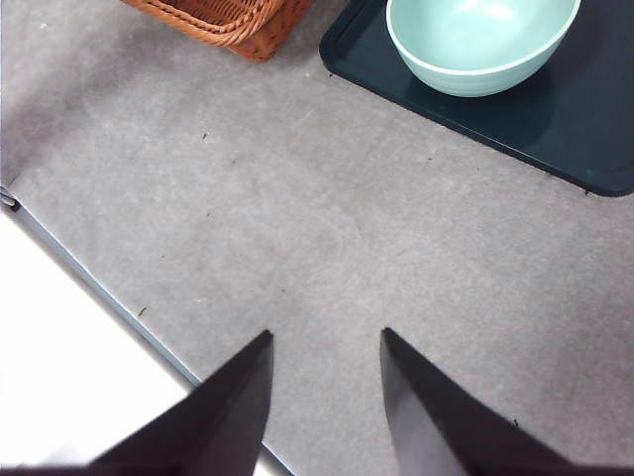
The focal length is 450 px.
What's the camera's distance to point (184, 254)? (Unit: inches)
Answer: Approx. 14 inches.
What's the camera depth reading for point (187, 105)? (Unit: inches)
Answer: Approx. 16 inches.
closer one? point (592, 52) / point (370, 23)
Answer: Point (592, 52).
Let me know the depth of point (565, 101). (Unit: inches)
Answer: Approx. 12 inches.
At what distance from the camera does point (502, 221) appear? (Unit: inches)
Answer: Approx. 12 inches.
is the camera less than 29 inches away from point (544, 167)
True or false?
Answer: True.
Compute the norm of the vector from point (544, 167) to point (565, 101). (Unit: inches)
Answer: Approx. 2 inches.
